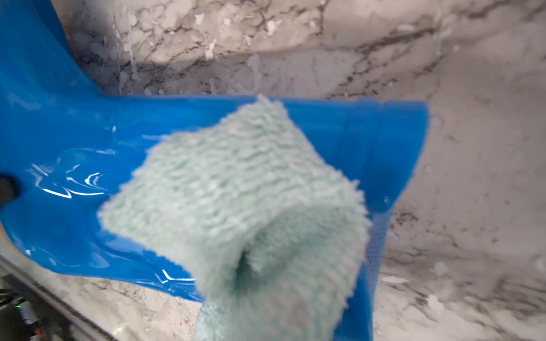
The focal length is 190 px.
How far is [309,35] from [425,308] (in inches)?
5.63

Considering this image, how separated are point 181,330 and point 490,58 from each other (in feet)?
0.900

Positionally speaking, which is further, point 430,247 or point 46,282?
point 46,282

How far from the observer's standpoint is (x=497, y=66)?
0.073m

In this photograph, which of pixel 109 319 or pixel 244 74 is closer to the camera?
pixel 244 74

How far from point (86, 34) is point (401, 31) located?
22.9 centimetres

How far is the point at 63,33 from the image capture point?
15.3 cm

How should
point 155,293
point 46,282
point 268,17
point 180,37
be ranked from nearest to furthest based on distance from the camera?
point 268,17 < point 180,37 < point 155,293 < point 46,282

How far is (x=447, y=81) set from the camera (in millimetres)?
80

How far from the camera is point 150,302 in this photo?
0.647 feet

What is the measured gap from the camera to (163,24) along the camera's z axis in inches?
5.03

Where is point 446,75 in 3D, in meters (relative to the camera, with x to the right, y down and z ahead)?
(0.072, -0.037, 0.079)

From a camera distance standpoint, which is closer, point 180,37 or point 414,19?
point 414,19

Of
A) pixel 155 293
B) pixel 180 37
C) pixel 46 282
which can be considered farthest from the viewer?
pixel 46 282

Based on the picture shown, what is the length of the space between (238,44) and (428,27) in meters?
0.091

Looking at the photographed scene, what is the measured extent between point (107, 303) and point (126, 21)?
28.7 centimetres

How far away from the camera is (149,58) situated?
0.452 ft

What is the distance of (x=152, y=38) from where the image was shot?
0.133 meters

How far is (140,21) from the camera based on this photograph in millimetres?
135

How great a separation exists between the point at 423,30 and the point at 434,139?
0.043 m

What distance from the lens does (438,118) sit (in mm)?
83

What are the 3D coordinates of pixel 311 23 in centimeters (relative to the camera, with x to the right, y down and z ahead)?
(1.9, -6.8, 9.4)

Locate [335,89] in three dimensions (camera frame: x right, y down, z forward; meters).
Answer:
(0.032, -0.038, 0.096)
